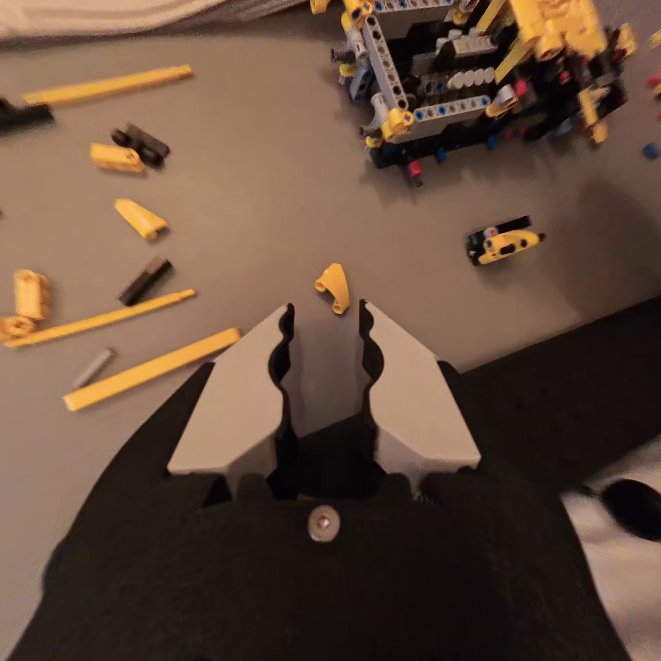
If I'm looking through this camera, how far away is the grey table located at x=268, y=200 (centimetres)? 17.5 centimetres.
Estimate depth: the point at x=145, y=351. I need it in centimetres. 15.1 centimetres.
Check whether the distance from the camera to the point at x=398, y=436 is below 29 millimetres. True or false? False.
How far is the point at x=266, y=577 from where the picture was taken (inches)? 1.7 inches.
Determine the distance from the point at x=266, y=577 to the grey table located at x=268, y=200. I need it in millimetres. 181 millimetres.
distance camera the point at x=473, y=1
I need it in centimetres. 16.8 centimetres.
